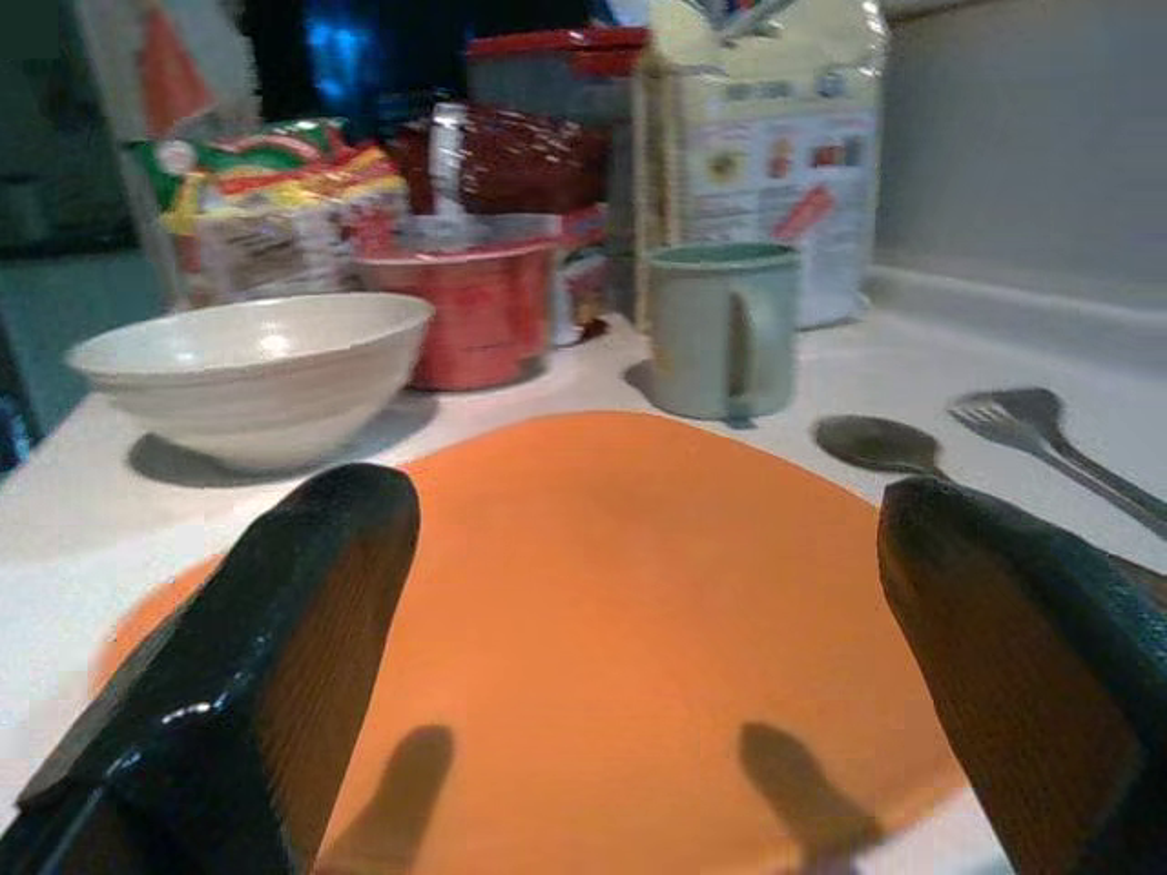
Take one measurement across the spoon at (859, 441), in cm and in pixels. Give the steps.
Physical size: about 5.4 cm
Endpoints: (814, 435), (937, 453)
Apparent size = sqrt((937 - 814)^2 + (453 - 435)^2) = 124 px
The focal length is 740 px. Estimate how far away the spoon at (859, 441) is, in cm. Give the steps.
Depth = focal length * physical size / apparent size = 740 * 5.4 / 124 = 32.2 cm
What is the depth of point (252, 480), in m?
0.36
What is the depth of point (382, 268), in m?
0.44
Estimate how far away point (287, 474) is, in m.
0.36
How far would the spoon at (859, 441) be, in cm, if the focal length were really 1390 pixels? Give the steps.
Depth = focal length * physical size / apparent size = 1390 * 5.4 / 124 = 60.5 cm
